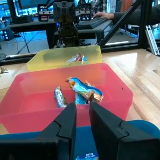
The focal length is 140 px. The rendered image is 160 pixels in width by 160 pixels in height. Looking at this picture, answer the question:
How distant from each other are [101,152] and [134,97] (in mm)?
320

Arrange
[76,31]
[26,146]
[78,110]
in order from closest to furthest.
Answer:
[26,146] → [78,110] → [76,31]

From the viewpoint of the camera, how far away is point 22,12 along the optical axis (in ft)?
3.525

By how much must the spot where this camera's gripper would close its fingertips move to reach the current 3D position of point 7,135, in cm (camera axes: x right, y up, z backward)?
(-10.8, -6.2, -9.1)

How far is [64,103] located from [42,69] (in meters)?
0.258

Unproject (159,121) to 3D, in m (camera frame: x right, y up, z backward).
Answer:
(0.159, -0.083, -0.299)

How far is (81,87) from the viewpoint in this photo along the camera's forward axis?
0.325 m

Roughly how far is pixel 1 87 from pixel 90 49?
37.8 centimetres

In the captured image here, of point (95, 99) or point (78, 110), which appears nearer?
point (78, 110)

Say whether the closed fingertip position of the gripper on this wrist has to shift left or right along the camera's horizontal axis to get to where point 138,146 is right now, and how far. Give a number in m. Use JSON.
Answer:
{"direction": "right", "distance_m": 0.017}

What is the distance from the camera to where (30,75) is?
40.4 cm

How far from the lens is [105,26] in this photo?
1.044 m

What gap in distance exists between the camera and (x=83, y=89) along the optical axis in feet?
1.045

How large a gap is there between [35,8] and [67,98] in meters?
0.957

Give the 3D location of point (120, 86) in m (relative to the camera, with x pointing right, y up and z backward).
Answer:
(0.090, -0.014, -0.331)

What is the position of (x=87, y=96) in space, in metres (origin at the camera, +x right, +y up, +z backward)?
(0.015, -0.034, -0.303)

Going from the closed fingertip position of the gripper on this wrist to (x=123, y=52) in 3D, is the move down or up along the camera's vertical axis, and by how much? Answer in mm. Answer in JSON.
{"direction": "up", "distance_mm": 149}

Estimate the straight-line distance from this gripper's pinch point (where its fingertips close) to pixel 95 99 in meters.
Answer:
0.183

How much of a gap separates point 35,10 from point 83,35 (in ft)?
1.474

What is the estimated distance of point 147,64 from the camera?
1.816ft

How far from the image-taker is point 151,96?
14.86 inches

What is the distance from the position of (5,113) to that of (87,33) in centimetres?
81.1

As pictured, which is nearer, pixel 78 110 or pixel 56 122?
pixel 56 122

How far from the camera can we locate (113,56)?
669mm

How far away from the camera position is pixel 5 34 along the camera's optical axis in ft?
13.264

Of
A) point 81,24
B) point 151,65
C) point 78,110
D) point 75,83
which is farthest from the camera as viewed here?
point 81,24

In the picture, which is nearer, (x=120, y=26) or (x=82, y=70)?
(x=82, y=70)
